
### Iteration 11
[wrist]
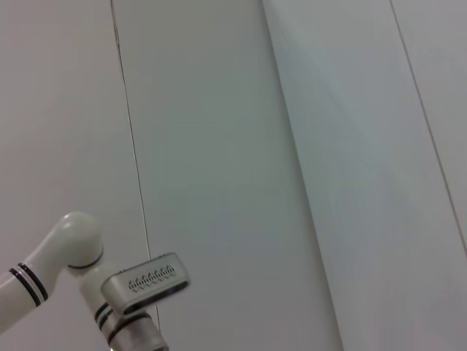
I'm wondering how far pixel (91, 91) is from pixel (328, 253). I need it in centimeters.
~59.6 cm
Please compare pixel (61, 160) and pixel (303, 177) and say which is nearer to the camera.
Pixel (61, 160) sits closer.

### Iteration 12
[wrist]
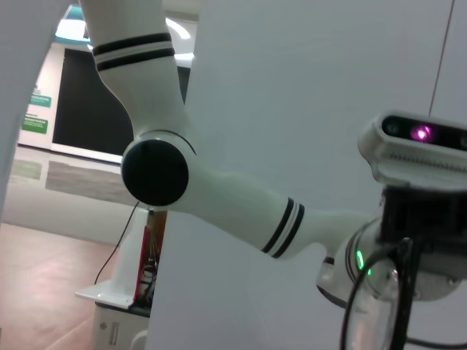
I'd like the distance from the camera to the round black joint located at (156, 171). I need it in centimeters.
Looks like 38.3 cm.
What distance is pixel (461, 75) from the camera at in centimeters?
Its depth is about 66.4 cm.
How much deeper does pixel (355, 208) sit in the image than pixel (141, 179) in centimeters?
29.0 cm behind.
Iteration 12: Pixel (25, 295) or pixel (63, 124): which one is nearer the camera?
Pixel (25, 295), I think.
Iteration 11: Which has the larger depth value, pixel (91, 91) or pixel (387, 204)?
Pixel (91, 91) is more distant.

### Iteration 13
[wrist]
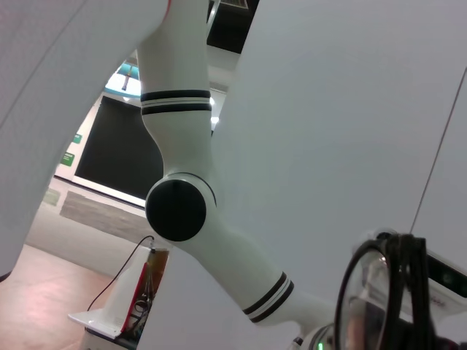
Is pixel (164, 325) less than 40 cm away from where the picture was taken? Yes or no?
No
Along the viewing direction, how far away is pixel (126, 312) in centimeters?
About 151.0 cm.

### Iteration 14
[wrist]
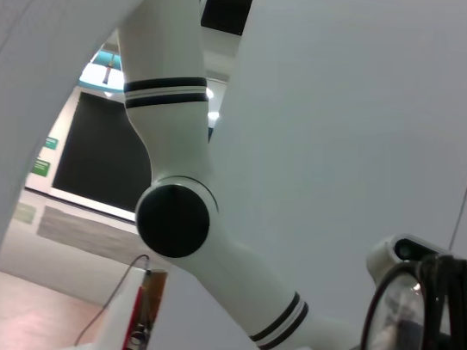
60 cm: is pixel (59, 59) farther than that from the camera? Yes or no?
No
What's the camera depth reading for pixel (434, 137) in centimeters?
Looks like 68.0 cm.
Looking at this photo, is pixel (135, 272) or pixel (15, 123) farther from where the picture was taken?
The more distant is pixel (135, 272).
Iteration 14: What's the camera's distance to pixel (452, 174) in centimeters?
Its depth is about 67.0 cm.

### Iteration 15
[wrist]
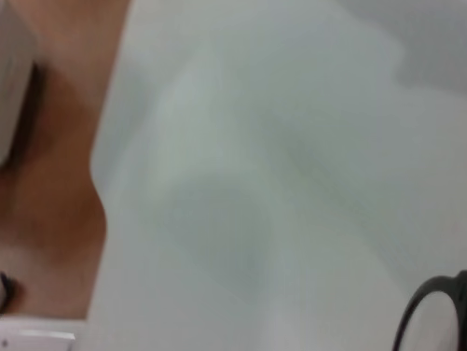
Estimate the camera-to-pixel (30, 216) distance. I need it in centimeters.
Depth: 102.8 cm.
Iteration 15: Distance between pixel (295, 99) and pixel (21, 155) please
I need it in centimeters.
Estimated: 82.4 cm.
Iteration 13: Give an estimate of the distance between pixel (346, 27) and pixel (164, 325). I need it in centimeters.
~56.2 cm
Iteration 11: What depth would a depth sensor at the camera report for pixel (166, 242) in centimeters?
87.3 cm, roughly.
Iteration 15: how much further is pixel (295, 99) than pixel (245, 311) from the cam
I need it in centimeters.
Looks like 5.8 cm.
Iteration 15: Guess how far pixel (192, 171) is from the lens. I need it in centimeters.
38.5 cm or so.
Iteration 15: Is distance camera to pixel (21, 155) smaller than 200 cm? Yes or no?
Yes
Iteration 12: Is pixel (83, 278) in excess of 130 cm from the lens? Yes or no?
Yes
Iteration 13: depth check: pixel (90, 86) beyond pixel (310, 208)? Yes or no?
No
